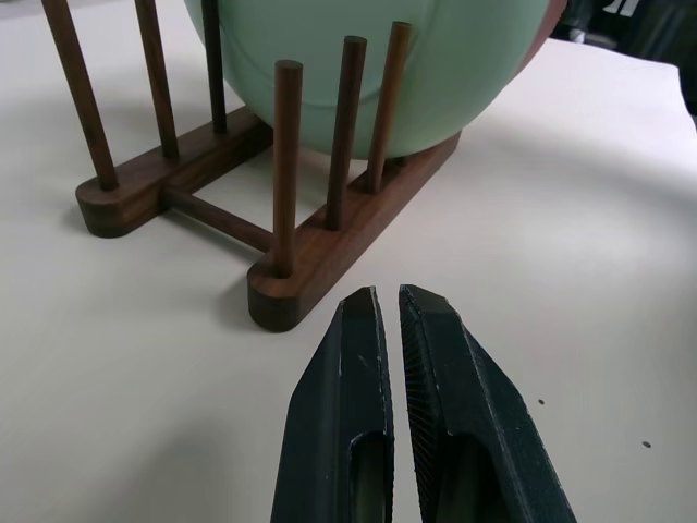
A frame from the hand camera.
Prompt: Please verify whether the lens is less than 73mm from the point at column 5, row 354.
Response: No

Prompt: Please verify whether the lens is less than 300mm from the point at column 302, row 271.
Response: Yes

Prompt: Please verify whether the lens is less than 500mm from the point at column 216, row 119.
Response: Yes

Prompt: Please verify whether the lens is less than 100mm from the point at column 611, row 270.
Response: No

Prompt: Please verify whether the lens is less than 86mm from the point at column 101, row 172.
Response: No

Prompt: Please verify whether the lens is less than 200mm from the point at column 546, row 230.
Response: No

